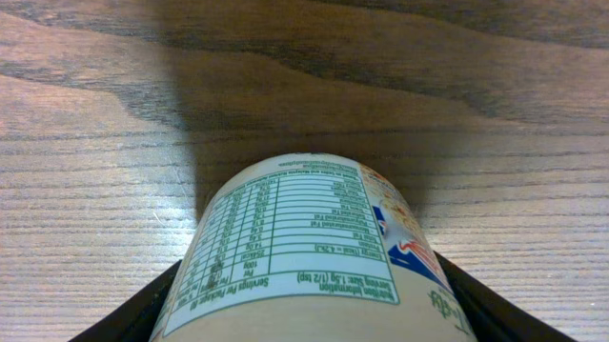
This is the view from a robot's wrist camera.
the camera and the spot at (593, 227) less than 10 in apart? -> yes
the camera and the spot at (355, 110) less than 5 in apart? -> yes
the camera and the spot at (62, 259) less than 3 in apart? -> no
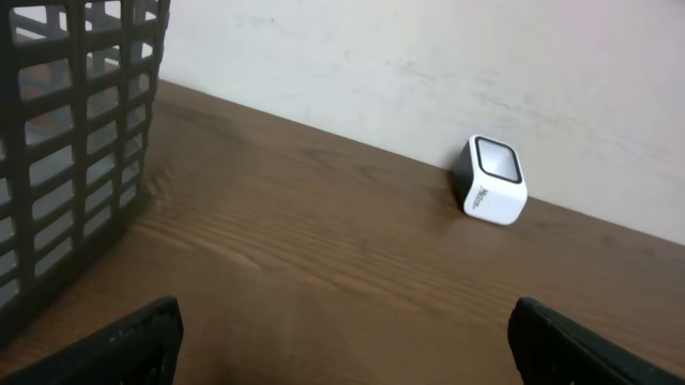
the camera and the spot at (515, 181) less than 10 in apart? -> no
the camera and the spot at (437, 234) less than 40 in apart? -> yes
the camera and the spot at (378, 48) less than 41 in apart? -> yes
